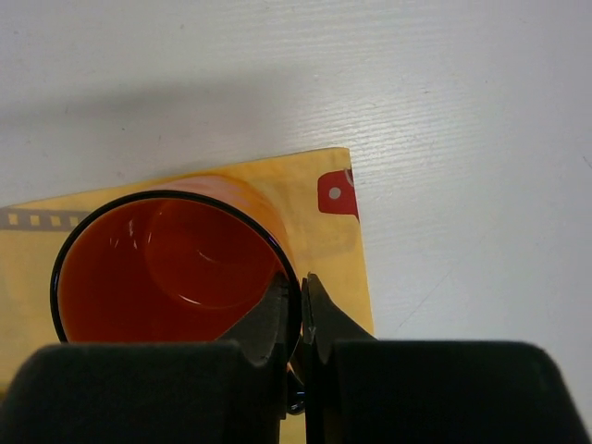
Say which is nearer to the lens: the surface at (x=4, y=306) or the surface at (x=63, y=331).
surface at (x=63, y=331)
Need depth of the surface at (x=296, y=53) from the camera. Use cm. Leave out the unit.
18.7
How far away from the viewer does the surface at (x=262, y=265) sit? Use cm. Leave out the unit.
19.4
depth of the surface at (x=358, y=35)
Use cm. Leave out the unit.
18.8
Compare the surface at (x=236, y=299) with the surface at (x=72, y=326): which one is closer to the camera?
surface at (x=72, y=326)
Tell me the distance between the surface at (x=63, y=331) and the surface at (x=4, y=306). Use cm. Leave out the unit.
11.9
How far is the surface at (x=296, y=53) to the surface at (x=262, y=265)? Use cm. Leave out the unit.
11.2
